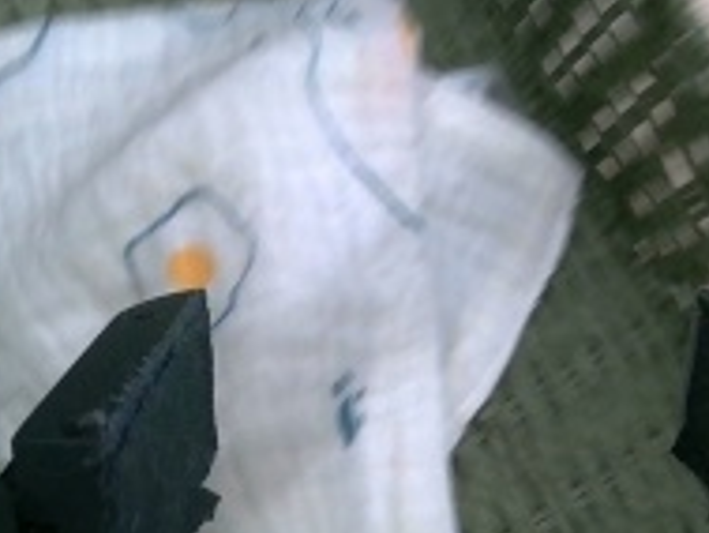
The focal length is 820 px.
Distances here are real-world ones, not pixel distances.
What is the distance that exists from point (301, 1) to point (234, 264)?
0.218 feet

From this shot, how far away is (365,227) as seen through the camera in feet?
0.566

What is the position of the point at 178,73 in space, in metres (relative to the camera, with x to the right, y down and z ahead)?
(-0.039, -0.043, 0.184)

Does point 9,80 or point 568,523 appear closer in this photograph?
point 9,80

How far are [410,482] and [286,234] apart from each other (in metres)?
0.058

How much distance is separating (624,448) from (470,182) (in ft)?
0.271

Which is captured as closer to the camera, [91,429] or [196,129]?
[91,429]

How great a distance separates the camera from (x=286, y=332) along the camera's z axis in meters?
0.156

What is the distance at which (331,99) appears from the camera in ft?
0.561

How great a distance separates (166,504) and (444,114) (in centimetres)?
14.0

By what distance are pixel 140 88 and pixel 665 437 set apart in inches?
6.34

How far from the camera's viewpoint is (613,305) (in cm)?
22.4

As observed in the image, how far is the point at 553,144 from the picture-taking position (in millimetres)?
227

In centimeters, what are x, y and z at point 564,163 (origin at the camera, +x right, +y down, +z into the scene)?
(5.4, -2.7, 21.0)

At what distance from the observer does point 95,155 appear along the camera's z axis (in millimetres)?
173

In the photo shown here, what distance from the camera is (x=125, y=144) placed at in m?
0.168

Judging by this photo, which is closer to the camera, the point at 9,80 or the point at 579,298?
the point at 9,80

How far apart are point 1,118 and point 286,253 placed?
7.3 cm

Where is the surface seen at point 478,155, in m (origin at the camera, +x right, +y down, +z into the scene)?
(0.031, -0.028, 0.204)

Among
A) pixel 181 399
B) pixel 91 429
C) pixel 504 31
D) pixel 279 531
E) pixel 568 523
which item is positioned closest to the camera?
pixel 91 429

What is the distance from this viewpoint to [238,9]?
0.197 m

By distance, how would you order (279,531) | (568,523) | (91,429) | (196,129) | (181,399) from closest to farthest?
(91,429) → (181,399) → (279,531) → (196,129) → (568,523)

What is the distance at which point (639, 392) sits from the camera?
219 millimetres
